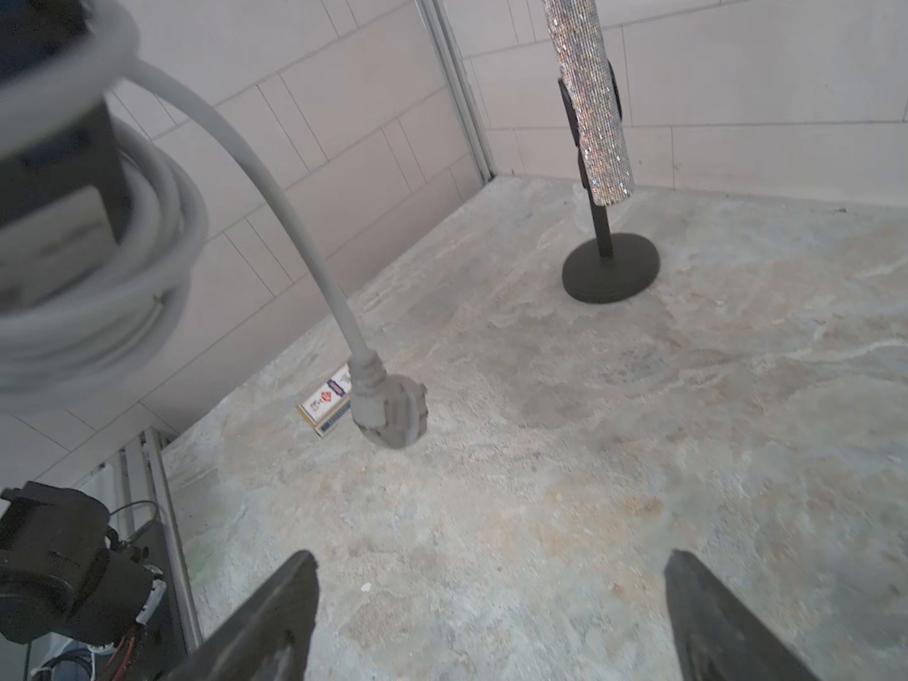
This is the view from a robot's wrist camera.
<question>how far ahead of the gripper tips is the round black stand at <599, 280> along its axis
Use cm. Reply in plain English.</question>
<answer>Measured along the approach axis, the fingertips are short of the round black stand at <599, 280> by 40.8 cm.</answer>
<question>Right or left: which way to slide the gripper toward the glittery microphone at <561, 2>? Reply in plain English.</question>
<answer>With the gripper as reference, the glittery microphone at <561, 2> sits to the right.</answer>
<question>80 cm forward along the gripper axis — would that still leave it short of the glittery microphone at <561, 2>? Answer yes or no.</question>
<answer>no</answer>
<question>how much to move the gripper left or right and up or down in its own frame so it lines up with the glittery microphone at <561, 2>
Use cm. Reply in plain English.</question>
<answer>To line the gripper up with the glittery microphone at <561, 2> in its own frame, it should move 5.0 cm to the right and 14.7 cm up.</answer>
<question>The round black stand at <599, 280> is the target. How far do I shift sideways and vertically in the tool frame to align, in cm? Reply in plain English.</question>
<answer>The sideways and vertical offset from the gripper's axis to the round black stand at <599, 280> is 12.3 cm to the right and 9.4 cm down.</answer>
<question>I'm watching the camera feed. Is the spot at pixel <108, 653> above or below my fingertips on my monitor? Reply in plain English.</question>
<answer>In the image, the spot at pixel <108, 653> is below the fingertips.</answer>
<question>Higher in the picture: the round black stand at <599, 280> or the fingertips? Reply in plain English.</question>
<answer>In the picture, the round black stand at <599, 280> appears higher than the fingertips.</answer>
